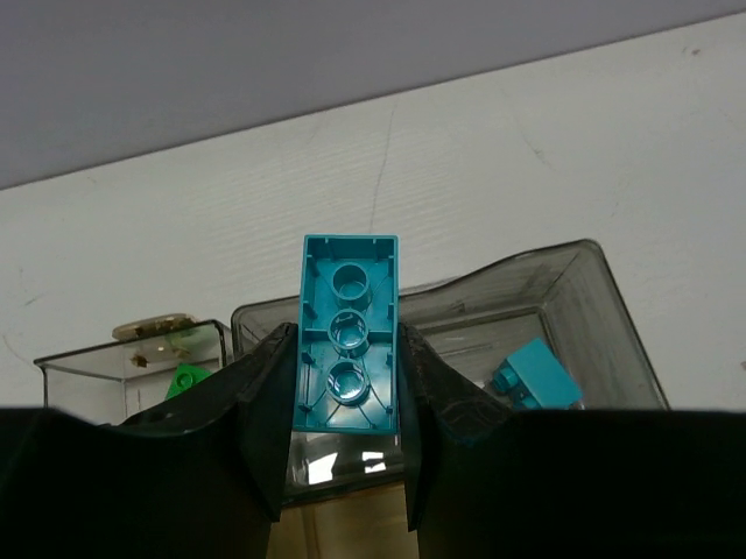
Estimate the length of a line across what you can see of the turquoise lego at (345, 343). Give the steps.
Actual size ≈ 6.2 cm
Opposite edges: (345, 432), (347, 236)
Size in pixels = √((347 − 345)² + (432 − 236)²) = 196 px
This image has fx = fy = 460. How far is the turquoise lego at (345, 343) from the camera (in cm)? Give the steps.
Distance from the camera = focal length × actual size ÷ size in pixels = 460 × 6.2 ÷ 196 = 14.6 cm
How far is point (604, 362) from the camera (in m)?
0.19
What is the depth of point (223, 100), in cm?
27.6
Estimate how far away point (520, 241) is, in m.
0.26
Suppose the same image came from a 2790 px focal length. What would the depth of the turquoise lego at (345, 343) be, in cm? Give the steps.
Distance from the camera = focal length × actual size ÷ size in pixels = 2790 × 6.2 ÷ 196 = 88.3 cm
